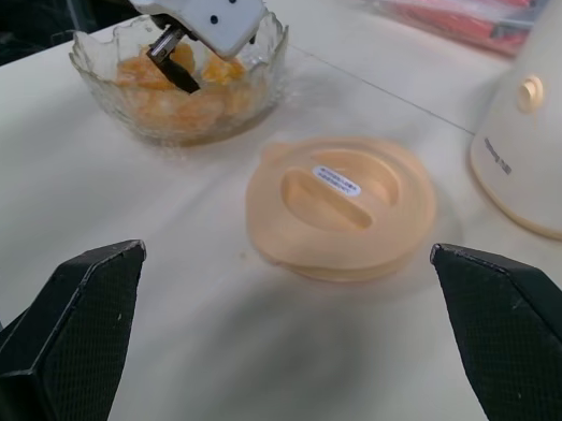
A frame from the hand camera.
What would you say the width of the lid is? I'd say 0.128 metres.
